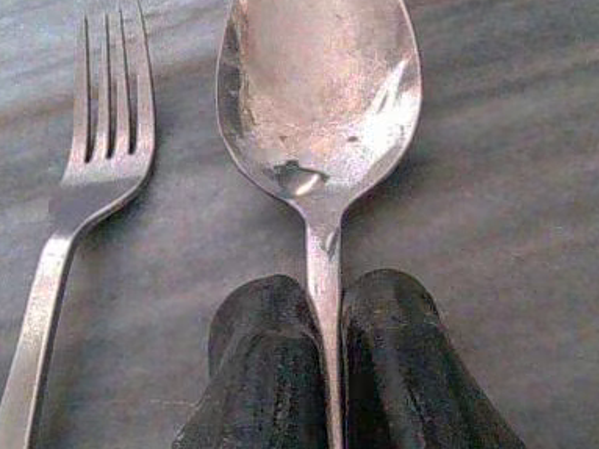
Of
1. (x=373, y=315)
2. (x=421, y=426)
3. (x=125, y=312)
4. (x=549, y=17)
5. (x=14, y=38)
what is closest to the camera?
(x=421, y=426)

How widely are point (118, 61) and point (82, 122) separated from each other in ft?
0.079

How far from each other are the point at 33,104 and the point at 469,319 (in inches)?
4.85

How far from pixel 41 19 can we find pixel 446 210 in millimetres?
145

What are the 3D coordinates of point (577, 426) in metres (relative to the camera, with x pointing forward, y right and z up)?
(0.079, 0.035, -0.026)

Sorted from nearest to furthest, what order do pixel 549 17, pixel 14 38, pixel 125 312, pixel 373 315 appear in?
pixel 373 315, pixel 125 312, pixel 549 17, pixel 14 38

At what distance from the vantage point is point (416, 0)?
0.145 meters

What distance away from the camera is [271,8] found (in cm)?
12.9

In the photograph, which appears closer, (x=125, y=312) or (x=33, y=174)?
(x=125, y=312)

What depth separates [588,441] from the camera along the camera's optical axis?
7.8 centimetres

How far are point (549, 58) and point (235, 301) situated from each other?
0.077 metres

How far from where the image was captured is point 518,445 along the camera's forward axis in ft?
0.239

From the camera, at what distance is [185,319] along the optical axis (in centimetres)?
10.6

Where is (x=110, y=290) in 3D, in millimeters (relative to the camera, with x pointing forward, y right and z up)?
(114, -35, -12)

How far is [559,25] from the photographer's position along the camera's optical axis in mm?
129

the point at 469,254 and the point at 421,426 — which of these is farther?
the point at 469,254

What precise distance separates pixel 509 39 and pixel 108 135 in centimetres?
8.7

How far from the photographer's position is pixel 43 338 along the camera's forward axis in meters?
0.107

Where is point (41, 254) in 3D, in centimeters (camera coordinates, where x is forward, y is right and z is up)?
(12.3, -5.2, -0.6)

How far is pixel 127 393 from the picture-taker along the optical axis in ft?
0.324

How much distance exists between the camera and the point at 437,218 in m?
0.107

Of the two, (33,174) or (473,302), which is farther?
(33,174)

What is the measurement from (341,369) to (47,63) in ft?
0.410
